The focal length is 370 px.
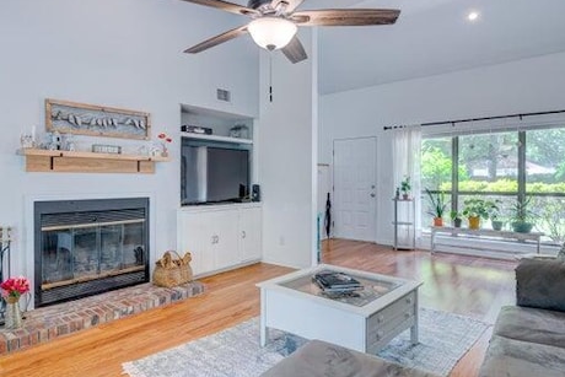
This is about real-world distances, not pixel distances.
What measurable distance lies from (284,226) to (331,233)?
2.83 metres

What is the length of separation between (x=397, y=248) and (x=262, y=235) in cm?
267

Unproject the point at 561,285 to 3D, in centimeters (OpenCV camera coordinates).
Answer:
(167, 58, 234)

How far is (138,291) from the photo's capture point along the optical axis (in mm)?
3614

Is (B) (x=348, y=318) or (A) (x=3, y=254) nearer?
(B) (x=348, y=318)

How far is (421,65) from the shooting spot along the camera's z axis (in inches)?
243

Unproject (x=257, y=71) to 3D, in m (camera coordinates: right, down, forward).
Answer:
(-0.39, -1.73, 5.44)

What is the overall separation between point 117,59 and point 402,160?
4.95 metres

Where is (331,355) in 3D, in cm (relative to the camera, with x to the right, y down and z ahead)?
(21, 74, 164)

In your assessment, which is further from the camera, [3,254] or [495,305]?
[495,305]

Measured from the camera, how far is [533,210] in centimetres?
589

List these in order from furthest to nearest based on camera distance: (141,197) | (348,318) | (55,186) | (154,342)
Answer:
(141,197), (55,186), (154,342), (348,318)

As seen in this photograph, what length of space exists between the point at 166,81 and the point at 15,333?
290 cm

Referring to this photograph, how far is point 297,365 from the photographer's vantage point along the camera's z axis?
155cm

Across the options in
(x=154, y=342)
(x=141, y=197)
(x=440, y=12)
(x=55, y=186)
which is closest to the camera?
(x=154, y=342)

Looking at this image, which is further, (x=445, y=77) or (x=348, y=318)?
(x=445, y=77)

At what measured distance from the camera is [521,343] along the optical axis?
188 centimetres

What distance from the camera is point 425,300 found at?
3.87 m

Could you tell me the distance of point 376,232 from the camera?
282 inches

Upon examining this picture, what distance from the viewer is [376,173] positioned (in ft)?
23.5

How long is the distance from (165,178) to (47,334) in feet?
6.54

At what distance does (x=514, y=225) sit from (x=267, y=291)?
4.66m

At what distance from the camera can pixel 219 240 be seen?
4654 millimetres
